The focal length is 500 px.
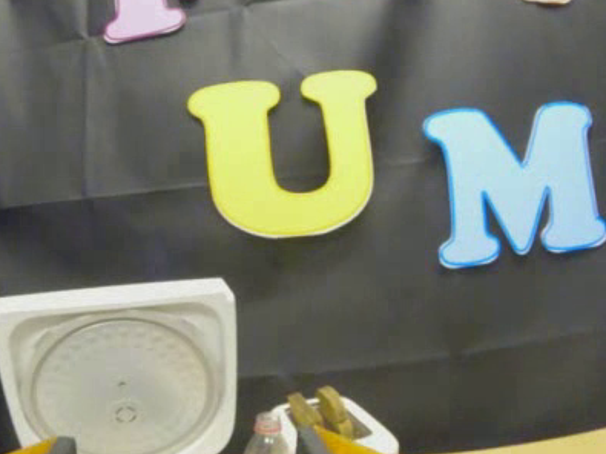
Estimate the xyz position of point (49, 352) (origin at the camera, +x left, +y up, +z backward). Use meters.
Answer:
(0.246, -0.146, -0.428)

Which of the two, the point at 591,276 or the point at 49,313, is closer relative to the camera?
the point at 49,313

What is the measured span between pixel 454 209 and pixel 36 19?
1.04 metres

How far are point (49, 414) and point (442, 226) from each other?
2.384 feet

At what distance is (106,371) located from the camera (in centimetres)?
46.6

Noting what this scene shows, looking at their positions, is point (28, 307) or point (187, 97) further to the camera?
point (187, 97)

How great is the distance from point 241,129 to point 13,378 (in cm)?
64.7

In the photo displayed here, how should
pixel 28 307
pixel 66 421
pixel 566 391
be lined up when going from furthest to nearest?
pixel 566 391 > pixel 66 421 > pixel 28 307

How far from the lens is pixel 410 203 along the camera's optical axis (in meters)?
0.89

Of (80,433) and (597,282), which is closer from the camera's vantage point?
(80,433)

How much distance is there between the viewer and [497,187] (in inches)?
34.49

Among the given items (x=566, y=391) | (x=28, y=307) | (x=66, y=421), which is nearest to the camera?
(x=28, y=307)

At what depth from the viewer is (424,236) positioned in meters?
0.89

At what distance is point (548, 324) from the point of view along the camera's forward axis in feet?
2.83

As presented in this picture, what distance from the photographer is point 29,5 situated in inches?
37.19

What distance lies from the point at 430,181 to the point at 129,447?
27.57 inches

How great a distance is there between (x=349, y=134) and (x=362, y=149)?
0.04m

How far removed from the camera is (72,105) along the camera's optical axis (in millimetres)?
919

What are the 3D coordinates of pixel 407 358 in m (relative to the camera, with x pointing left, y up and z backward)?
(-0.205, -0.274, -0.882)

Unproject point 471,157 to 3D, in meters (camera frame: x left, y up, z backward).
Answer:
(-0.323, 0.143, -0.882)

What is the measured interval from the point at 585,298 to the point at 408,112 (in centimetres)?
54.2

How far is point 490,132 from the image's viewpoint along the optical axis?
880 mm

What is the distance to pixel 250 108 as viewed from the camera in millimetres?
901
